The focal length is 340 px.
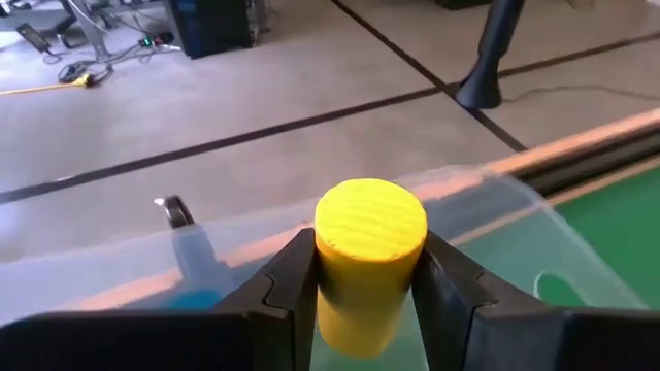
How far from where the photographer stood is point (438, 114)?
1.795 m

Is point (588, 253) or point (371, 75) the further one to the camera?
point (371, 75)

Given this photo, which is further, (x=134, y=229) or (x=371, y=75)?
(x=371, y=75)

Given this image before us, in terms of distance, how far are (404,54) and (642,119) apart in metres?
2.262

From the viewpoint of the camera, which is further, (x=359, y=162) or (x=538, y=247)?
(x=359, y=162)

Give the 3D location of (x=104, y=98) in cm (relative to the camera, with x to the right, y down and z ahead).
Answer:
(-140.4, -55.5, 204.1)

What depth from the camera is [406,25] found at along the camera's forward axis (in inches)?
104.94

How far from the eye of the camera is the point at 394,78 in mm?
2082

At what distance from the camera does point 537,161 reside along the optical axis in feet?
0.718

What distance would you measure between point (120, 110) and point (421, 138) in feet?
5.652

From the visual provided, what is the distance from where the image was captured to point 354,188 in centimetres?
10.3

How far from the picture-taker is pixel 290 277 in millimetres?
72

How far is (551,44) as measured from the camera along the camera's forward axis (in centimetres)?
231.7

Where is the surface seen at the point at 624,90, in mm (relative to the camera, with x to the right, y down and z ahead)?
(1679, -564, 1900)

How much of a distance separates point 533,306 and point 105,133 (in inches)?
85.67

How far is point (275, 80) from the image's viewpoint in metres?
2.108

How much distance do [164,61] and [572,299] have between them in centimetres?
272.3
